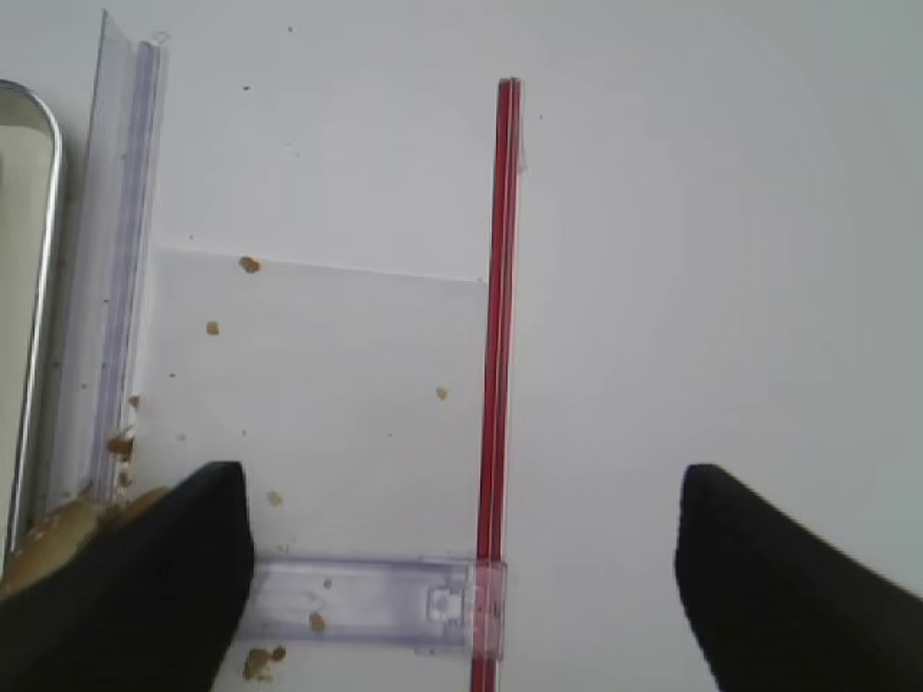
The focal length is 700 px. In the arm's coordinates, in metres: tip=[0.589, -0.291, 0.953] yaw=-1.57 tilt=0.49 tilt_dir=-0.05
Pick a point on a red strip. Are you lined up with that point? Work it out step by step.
Red strip: at (511, 87)
Going straight down, the gripper lands at: (448, 446)
Offset right in the image ≈ 0.027 m
Offset up in the image ≈ 0.166 m
Image right, in the arm's axes = (cos(yaw), sin(yaw)) = (cos(-1.57), sin(-1.57)) = (0.001, -1.000)
Image up, in the arm's axes = (-sin(yaw), cos(yaw)) = (1.000, 0.001)
Move = offset right · image right + offset up · image up = 0.027 · (0.001, -1.000) + 0.166 · (1.000, 0.001) = (0.166, -0.027) m
Target = tip + move = (0.589, -0.291) + (0.166, -0.027) = (0.755, -0.318) m
Distance to move = √(0.166² + (-0.027)²) = 0.168 m
Lined up (within 0.02 m)? 0.168 ≥ 0.02, so no
